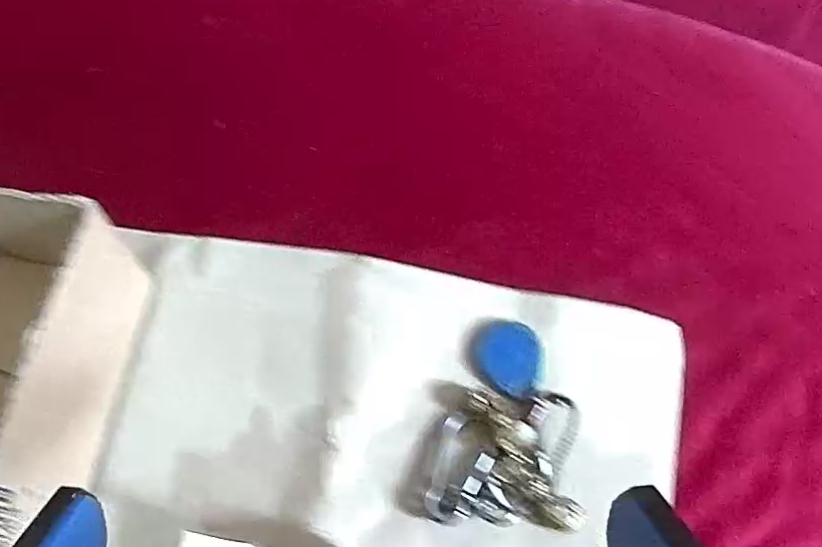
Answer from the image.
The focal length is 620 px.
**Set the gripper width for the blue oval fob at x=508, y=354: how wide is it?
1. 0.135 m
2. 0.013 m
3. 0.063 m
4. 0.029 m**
4

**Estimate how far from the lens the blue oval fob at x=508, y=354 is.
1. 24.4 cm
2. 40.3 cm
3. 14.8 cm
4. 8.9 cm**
1

